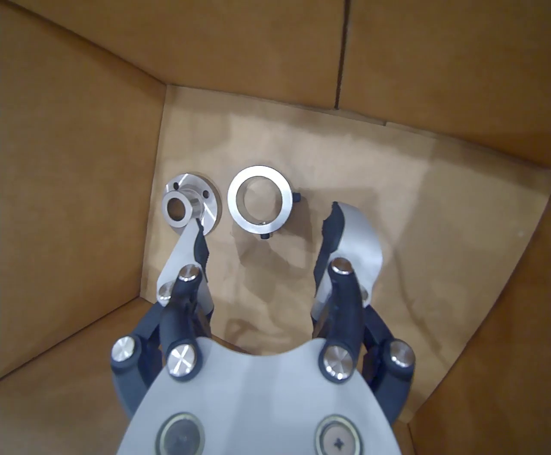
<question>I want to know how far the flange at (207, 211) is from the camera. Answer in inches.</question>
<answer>It's roughly 7 inches from the lens.</answer>
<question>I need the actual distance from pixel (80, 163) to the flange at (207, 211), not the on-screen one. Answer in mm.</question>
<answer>Around 90 millimeters.</answer>
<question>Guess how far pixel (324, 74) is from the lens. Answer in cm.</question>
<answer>That's 9 centimeters.</answer>
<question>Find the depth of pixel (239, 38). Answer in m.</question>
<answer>Close to 0.08 meters.</answer>
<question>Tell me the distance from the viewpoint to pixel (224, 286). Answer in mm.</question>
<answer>That's 187 millimeters.</answer>
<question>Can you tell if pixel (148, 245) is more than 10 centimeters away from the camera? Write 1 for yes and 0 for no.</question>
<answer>1</answer>
